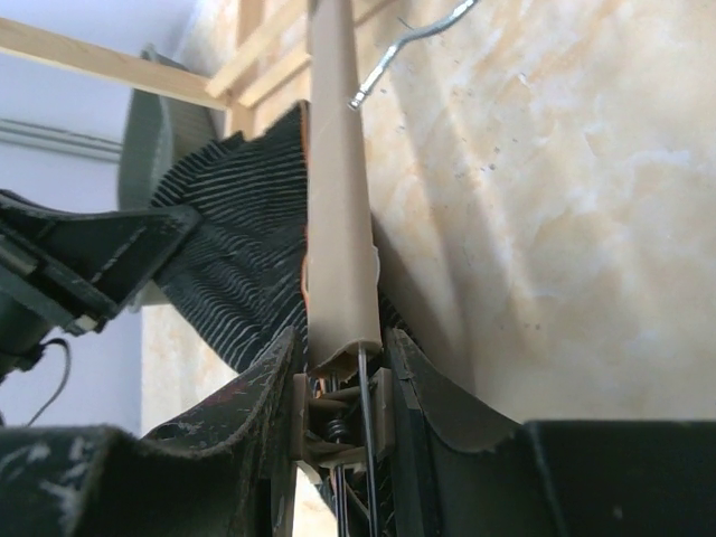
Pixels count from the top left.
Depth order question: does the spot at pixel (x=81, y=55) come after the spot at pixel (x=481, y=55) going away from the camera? yes
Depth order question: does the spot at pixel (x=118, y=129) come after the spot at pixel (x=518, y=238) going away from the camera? yes
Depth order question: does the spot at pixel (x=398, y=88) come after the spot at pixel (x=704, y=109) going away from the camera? yes
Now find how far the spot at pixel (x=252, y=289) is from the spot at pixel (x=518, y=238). 6.2 inches
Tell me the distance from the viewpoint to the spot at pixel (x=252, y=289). 11.4 inches
